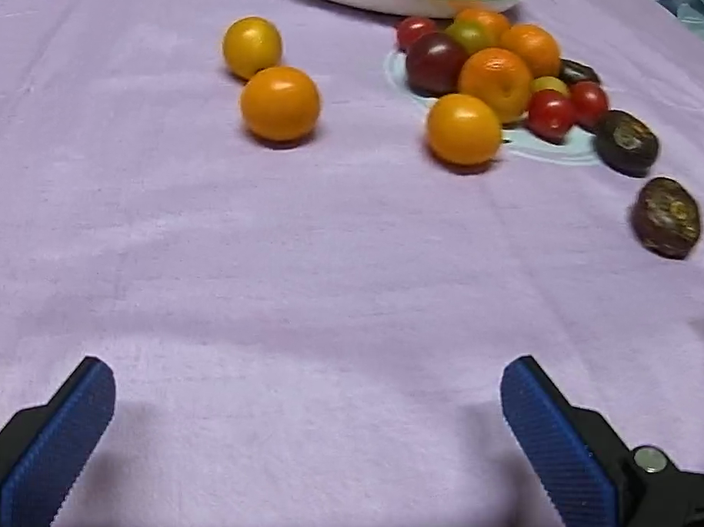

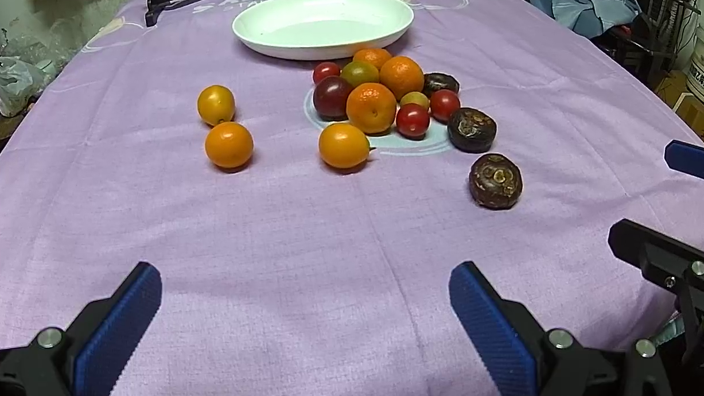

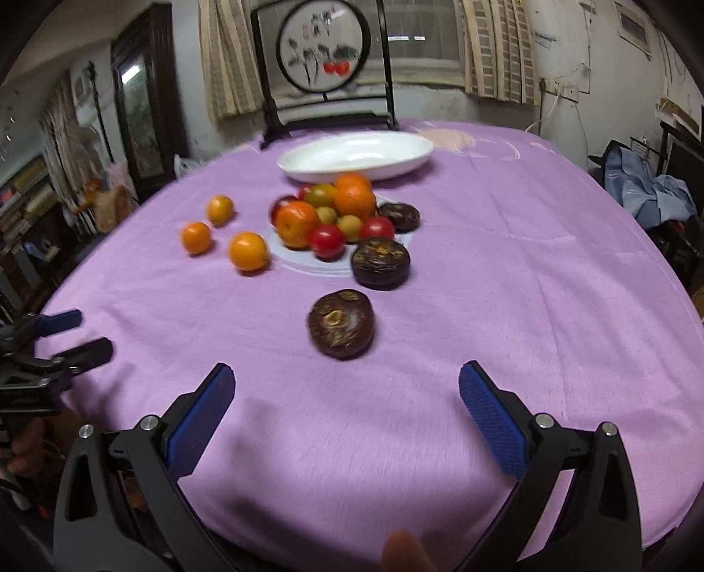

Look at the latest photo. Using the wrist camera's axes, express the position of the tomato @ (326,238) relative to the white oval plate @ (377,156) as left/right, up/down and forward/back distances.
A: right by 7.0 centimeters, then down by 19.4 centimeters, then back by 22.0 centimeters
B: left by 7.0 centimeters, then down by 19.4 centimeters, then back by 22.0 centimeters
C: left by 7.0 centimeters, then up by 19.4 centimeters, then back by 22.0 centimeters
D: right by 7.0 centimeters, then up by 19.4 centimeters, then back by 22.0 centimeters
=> B
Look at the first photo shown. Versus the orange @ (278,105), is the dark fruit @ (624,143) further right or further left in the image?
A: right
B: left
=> A
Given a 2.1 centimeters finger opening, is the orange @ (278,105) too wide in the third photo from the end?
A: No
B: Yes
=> B
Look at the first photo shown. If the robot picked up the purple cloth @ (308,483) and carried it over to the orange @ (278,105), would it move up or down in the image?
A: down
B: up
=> B
